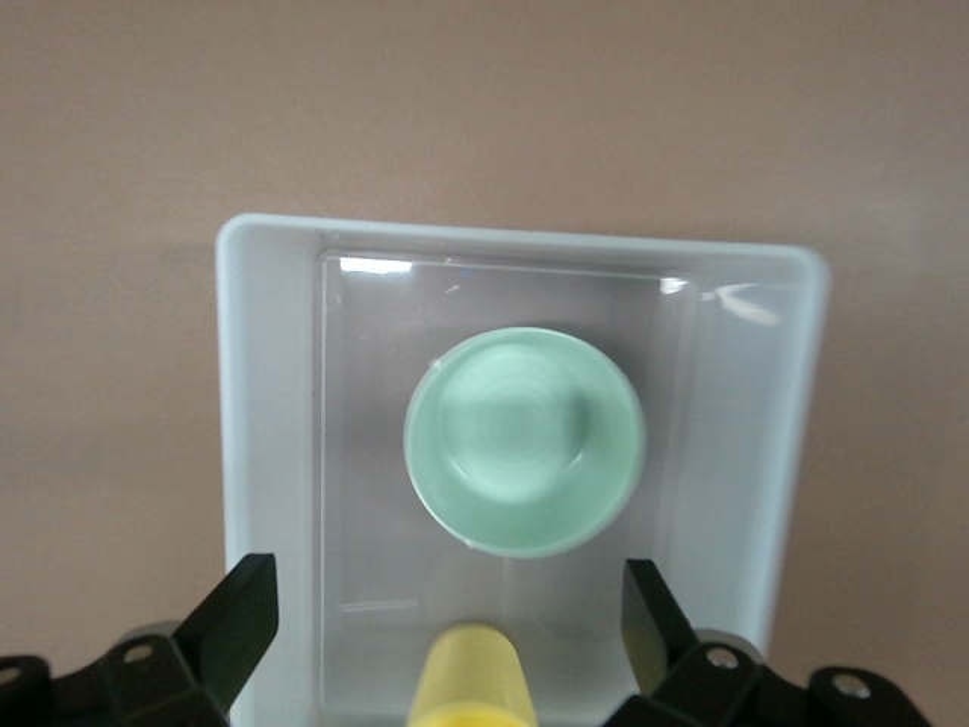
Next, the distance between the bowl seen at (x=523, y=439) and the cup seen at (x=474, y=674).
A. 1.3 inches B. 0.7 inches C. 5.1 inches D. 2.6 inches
C
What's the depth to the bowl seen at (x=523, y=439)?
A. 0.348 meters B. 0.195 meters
A
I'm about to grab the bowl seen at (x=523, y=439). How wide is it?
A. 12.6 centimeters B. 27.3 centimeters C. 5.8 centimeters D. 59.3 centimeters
A
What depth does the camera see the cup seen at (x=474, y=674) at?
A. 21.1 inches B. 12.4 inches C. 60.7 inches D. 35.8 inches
B
